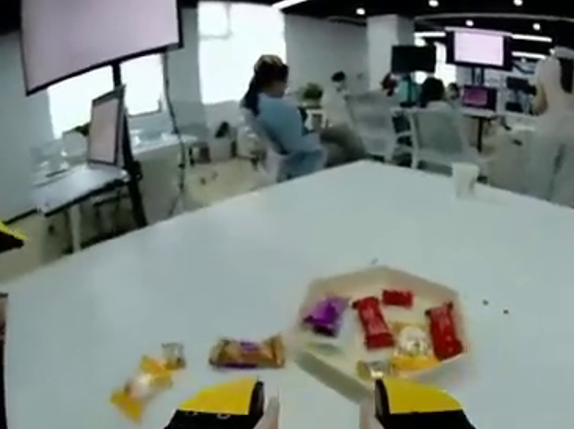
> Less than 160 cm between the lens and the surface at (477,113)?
No
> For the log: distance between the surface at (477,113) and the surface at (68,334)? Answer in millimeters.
2760 mm
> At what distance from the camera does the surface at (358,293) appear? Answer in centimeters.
43.5 cm
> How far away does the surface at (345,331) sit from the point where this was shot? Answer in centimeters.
36.1 cm
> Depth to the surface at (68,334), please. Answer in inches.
15.3 in
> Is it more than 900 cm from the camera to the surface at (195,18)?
No
